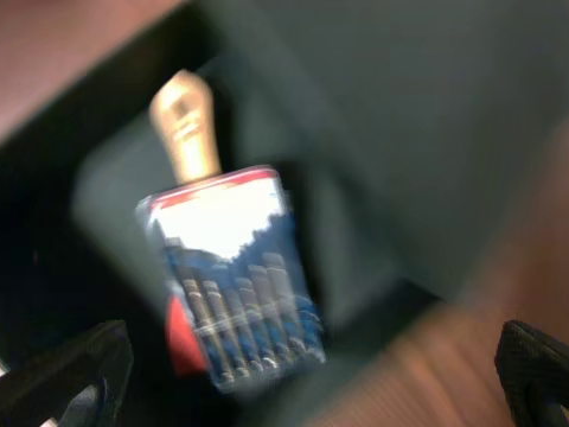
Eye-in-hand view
Input: For this image, determine the depth of the wooden-handled paintbrush seen at column 225, row 273. (Unit: inches)
Output: Looks like 9.1 inches.
Input: What distance separates the spot at column 63, row 204 from the camera? (Unit: inches)
Output: The depth is 9.8 inches.
Input: What's the distance to the spot at column 478, row 298 from the camera position? (Unit: inches)
Output: Roughly 11.0 inches.
Input: Say the depth of the spot at column 263, row 144. (Unit: inches)
Output: It's 10.1 inches away.
Input: I'd like to know which is nearer the camera: the spot at column 27, row 316 or the spot at column 236, row 52.
Output: The spot at column 27, row 316.
Input: distance the spot at column 27, row 316 and the wooden-handled paintbrush seen at column 225, row 273
(Unit: inches)
Output: ~4.2 inches
Input: The spot at column 331, row 120 is how far from the camera? (Unit: inches)
Output: Approximately 10.2 inches.
Input: Quick one: depth of the spot at column 462, row 43? (Unit: inches)
Output: Its depth is about 10.4 inches.
